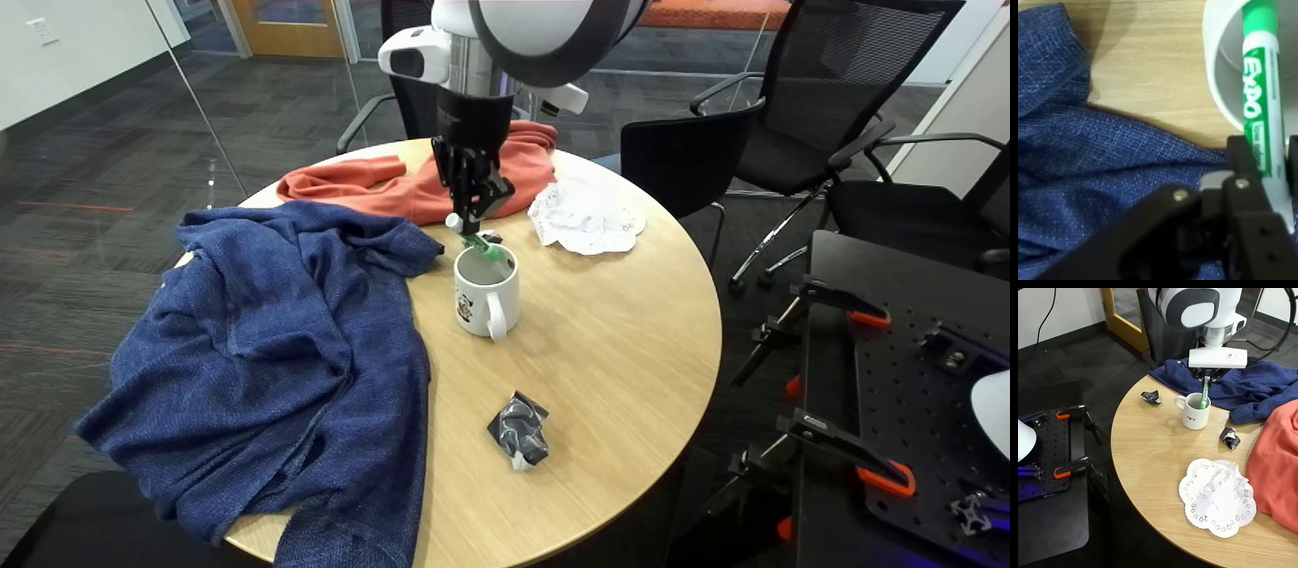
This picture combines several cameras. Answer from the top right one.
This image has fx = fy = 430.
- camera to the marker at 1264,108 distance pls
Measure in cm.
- Roughly 17.8cm.
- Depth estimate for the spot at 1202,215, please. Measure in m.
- Approximately 0.120m.
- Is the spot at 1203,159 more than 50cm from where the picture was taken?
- Nope.
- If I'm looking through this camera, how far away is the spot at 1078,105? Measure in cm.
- 34.6cm or so.
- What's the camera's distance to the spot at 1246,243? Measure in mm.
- Roughly 93mm.
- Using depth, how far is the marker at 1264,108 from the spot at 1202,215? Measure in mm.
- ~74mm
